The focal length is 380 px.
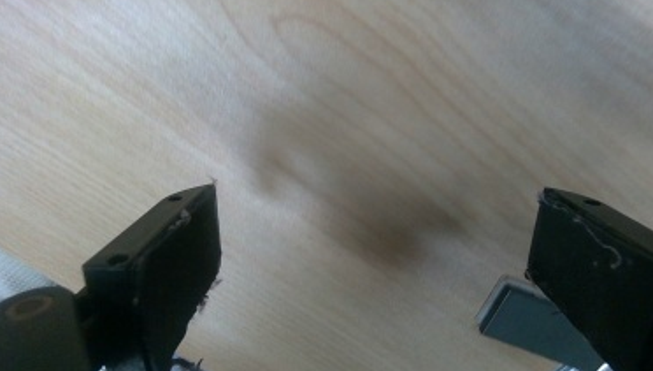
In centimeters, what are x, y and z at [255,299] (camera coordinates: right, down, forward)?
(-2.6, 4.2, 14.0)

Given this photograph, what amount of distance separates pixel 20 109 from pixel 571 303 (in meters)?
0.17

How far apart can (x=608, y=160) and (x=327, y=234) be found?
9.0 centimetres

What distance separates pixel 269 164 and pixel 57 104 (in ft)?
0.23

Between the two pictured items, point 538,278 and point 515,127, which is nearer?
point 538,278

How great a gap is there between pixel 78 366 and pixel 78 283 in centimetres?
11.6

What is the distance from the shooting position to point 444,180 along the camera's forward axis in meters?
0.12

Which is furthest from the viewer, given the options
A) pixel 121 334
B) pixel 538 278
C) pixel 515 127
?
pixel 515 127

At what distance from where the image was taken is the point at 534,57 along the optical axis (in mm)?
106

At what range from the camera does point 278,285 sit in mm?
137

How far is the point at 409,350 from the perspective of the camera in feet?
0.46

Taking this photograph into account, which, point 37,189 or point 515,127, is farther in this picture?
point 37,189

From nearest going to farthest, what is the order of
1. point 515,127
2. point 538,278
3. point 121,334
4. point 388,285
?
1. point 121,334
2. point 538,278
3. point 515,127
4. point 388,285

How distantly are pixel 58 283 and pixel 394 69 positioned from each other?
14.5 centimetres

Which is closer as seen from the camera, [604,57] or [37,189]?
[604,57]

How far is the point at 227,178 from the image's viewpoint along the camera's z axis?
126mm

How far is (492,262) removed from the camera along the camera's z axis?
12.7 centimetres

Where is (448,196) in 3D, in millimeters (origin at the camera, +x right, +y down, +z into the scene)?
(39, 3, 121)

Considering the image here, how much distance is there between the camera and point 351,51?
0.11 m

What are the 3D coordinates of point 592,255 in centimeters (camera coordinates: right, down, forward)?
(5.3, 1.4, 7.4)

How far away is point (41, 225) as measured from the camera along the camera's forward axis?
0.455ft

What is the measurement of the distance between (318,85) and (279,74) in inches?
0.47

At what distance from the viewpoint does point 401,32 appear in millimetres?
107
